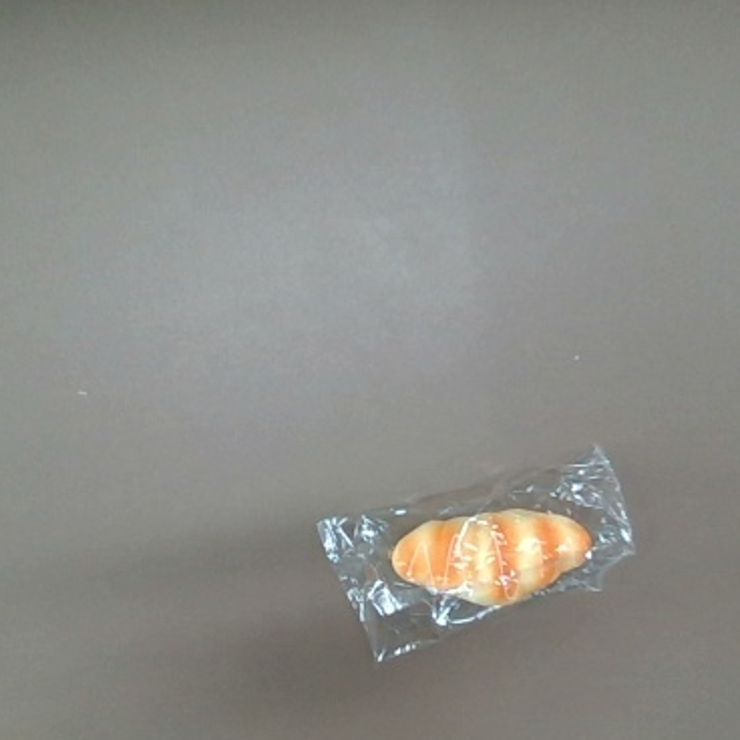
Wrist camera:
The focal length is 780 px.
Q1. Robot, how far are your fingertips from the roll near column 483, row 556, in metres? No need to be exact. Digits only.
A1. 0.37

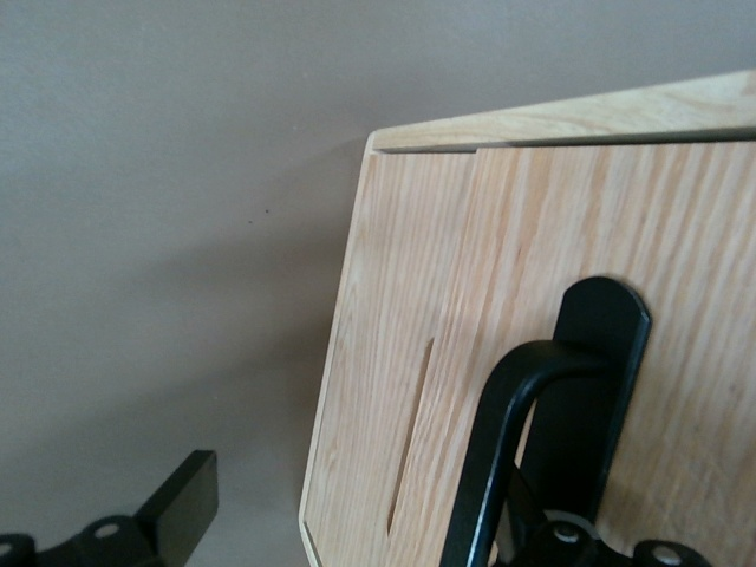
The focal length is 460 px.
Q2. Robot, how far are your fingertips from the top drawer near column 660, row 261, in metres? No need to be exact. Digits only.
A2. 0.11

